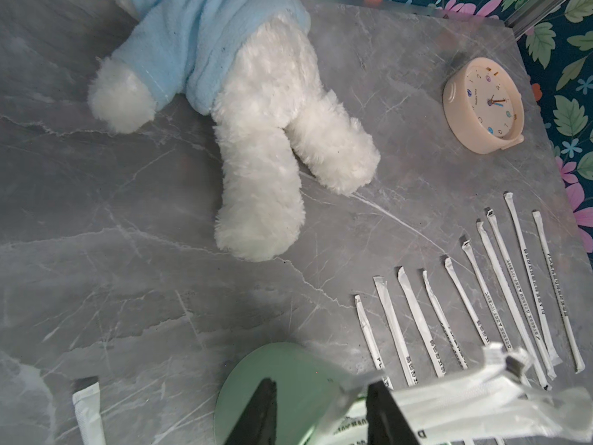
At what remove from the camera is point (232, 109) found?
0.715 ft

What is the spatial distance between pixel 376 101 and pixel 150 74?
259 millimetres

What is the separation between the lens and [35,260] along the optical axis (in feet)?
0.751

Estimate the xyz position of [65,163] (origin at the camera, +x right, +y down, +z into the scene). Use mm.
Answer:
(-177, -43, 247)

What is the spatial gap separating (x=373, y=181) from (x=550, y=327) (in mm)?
347

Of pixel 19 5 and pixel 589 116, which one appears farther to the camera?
pixel 589 116

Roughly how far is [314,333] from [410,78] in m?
0.344

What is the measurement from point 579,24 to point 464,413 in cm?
70.3

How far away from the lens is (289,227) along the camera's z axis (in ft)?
0.789

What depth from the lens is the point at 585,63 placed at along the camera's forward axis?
47.5 cm

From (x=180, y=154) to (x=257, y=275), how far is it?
0.123 metres

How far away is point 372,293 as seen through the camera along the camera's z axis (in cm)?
30.9

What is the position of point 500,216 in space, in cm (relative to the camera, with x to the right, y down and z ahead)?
(30.4, -0.8, 40.4)

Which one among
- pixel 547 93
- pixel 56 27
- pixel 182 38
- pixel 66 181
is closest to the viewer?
pixel 182 38

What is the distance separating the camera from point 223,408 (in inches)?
9.05

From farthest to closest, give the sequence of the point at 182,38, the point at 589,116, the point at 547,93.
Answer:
1. the point at 547,93
2. the point at 589,116
3. the point at 182,38

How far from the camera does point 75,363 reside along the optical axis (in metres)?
0.224

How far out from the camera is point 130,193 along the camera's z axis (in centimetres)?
25.7

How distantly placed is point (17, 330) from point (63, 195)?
9.2cm

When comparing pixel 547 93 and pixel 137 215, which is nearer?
pixel 137 215

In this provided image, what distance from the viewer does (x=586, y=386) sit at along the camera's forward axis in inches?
15.46

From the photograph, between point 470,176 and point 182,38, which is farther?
point 470,176

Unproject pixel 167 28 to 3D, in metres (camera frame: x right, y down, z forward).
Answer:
(-0.087, -0.124, 0.210)
